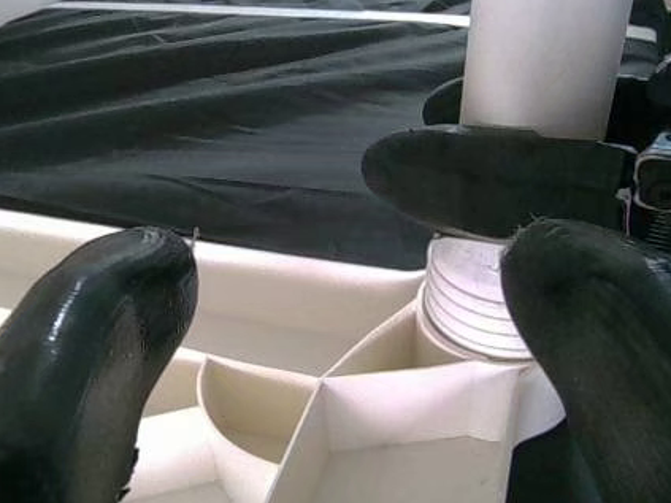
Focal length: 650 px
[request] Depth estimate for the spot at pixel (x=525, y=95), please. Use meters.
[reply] 0.143 m.
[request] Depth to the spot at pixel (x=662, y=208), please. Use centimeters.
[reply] 12.5 cm.
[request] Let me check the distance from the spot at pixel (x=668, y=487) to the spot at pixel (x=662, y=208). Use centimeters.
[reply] 7.1 cm.
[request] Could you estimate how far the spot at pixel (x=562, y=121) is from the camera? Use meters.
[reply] 0.143 m.
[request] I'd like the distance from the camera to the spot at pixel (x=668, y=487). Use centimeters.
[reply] 6.8 cm.
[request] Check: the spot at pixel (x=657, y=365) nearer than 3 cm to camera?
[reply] No.
